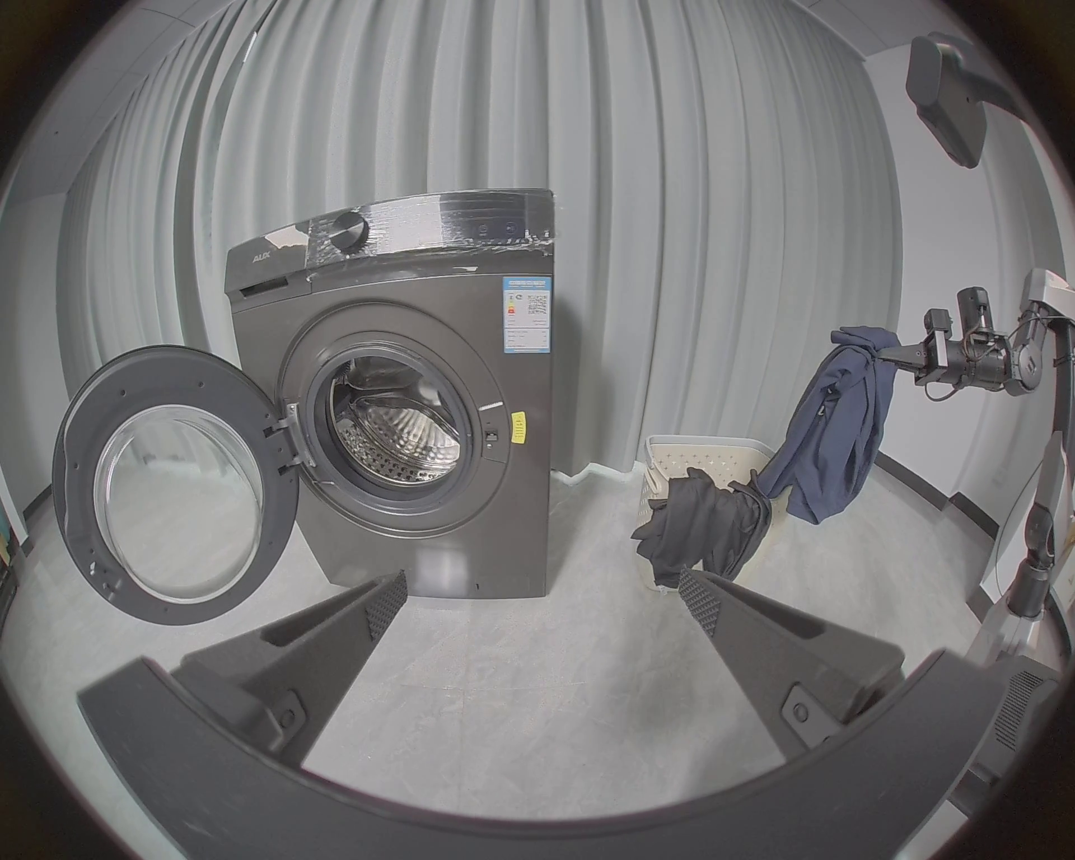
For a two-finger grasp, how wide is the blue-and-white label?
=> roughly 6.8 cm
Along whichever side is longest, how long is the blue-and-white label?
=> roughly 10.9 cm
How far does the camera sit from the cloth at (707, 524)?
=> roughly 51.6 cm
Where along the depth axis is the washing machine, counting from the camera?
=> roughly 77.5 cm
